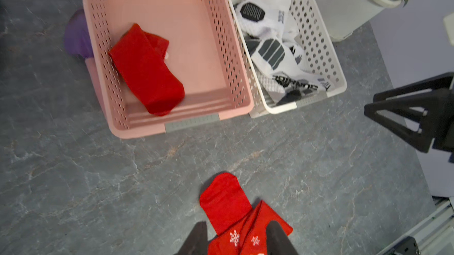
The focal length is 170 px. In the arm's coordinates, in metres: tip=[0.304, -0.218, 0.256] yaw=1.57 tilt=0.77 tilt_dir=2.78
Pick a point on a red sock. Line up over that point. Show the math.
Red sock: pixel (152, 83)
Going straight down, the gripper lands at: (191, 194)
Offset right in the image ≈ -0.079 m
Offset up in the image ≈ 0.181 m
Image right, in the arm's axes = (cos(yaw), sin(yaw)) = (cos(1.57), sin(1.57)) = (0.001, 1.000)
Image up, in the arm's axes = (-sin(yaw), cos(yaw)) = (-1.000, 0.001)
Move = offset right × image right + offset up × image up = -0.079 × (0.001, 1.000) + 0.181 × (-1.000, 0.001) = (-0.181, -0.079) m
Target = tip + move = (0.304, -0.218) + (-0.181, -0.079) = (0.123, -0.297) m
Distance to move = √((-0.181)² + (-0.079)²) = 0.197 m
Already lined up (within 0.02 m)? 0.197 ≥ 0.02, so no
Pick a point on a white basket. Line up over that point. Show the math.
White basket: pixel (313, 37)
Going straight down, the gripper lands at: (191, 194)
Offset right in the image ≈ 0.251 m
Offset up in the image ≈ 0.323 m
Image right, in the arm's axes = (cos(yaw), sin(yaw)) = (cos(1.57), sin(1.57)) = (0.001, 1.000)
Image up, in the arm's axes = (-sin(yaw), cos(yaw)) = (-1.000, 0.001)
Move = offset right × image right + offset up × image up = 0.251 × (0.001, 1.000) + 0.323 × (-1.000, 0.001) = (-0.323, 0.251) m
Target = tip + move = (0.304, -0.218) + (-0.323, 0.251) = (-0.019, 0.033) m
Distance to move = √((-0.323)² + 0.251²) = 0.409 m
Already lined up (within 0.02 m)? 0.409 ≥ 0.02, so no
